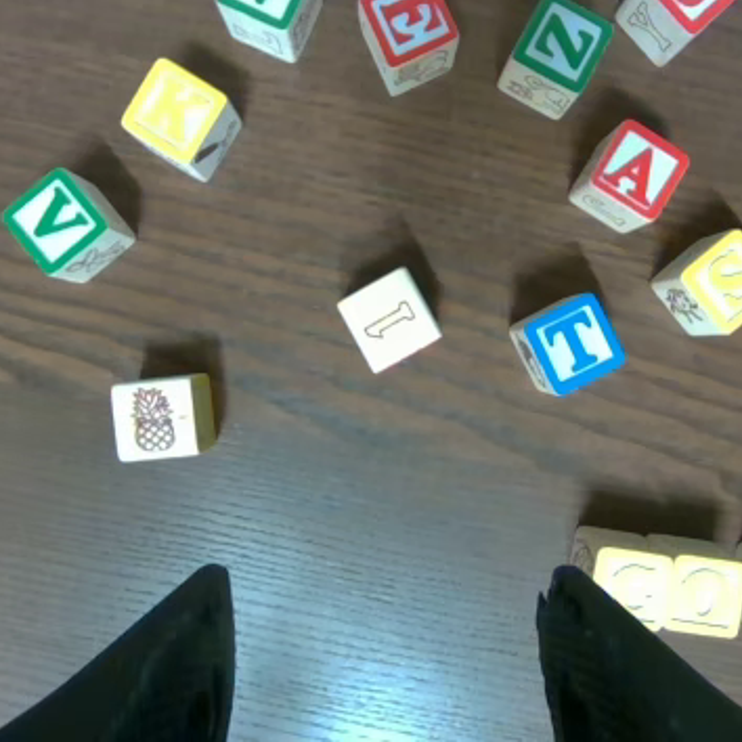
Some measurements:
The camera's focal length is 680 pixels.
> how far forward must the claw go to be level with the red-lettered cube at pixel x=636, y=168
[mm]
About 191 millimeters
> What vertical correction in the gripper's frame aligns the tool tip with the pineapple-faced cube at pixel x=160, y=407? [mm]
Down by 54 millimeters
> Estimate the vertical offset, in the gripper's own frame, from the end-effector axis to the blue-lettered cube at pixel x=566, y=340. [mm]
Down by 32 millimeters
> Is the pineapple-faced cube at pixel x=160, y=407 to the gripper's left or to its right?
Left
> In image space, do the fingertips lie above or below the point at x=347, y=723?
Above
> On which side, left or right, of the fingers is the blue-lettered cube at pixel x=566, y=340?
Right
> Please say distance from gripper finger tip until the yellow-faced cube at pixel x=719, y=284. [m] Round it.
About 0.22 meters
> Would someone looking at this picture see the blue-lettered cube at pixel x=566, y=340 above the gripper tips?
Yes
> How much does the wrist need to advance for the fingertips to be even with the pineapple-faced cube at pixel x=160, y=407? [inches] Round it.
About 6 inches
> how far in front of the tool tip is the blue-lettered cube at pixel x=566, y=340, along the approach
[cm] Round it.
About 16 centimeters
